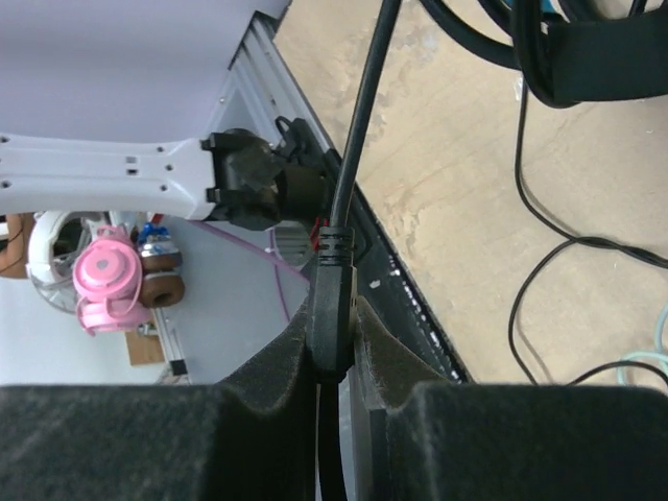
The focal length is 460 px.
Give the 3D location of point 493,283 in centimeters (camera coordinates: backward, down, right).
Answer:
(-36.8, 2.7, 13.0)

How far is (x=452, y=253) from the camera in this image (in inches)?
15.68

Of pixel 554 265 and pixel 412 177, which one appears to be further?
pixel 412 177

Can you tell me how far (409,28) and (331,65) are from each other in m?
0.115

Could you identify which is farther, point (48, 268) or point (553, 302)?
point (48, 268)

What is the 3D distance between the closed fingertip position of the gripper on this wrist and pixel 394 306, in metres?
0.303

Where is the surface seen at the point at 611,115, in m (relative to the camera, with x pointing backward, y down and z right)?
(-0.301, -0.091, 0.187)

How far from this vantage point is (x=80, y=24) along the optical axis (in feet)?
1.830

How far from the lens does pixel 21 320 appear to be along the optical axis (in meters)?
2.265

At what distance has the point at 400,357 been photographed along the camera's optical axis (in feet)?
0.300

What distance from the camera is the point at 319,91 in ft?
1.763

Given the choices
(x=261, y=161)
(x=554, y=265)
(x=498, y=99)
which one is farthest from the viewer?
(x=261, y=161)

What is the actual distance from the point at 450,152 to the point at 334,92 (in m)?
0.182

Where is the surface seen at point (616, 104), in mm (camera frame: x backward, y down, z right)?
(-305, -99, 193)

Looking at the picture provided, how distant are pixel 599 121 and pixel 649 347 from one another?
153 millimetres

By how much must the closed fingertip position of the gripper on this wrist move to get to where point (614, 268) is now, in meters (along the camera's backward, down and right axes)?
(-0.150, -0.005, 0.188)

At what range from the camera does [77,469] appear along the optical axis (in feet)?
0.100

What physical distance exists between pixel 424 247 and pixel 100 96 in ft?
1.695

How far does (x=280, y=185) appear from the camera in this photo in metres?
0.472

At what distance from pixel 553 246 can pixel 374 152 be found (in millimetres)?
210

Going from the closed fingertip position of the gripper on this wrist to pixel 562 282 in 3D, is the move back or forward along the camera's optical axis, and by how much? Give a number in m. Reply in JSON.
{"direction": "forward", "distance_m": 0.177}

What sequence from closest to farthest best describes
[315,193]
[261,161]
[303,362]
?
[303,362] → [261,161] → [315,193]

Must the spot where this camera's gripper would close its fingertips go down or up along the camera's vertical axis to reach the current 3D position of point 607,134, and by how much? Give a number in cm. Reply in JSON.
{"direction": "up", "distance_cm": 9.6}

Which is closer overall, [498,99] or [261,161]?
[498,99]

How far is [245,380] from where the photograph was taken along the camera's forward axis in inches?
3.14

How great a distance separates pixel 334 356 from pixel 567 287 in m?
0.276

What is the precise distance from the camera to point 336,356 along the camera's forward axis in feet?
0.343
